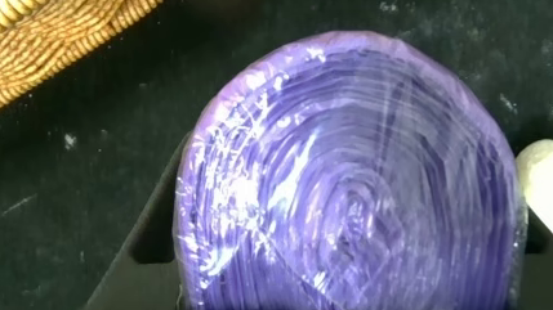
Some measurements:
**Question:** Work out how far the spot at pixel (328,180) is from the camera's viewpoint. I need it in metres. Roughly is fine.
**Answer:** 0.07 m or so.

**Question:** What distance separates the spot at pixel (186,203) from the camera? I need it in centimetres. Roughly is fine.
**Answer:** Roughly 7 cm.

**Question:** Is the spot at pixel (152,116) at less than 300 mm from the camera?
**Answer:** Yes.

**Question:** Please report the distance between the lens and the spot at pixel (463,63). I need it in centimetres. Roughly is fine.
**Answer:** I'd estimate 17 cm.

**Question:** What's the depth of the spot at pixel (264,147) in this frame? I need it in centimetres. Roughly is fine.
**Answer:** About 7 cm.

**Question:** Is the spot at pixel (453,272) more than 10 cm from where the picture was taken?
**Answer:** No.

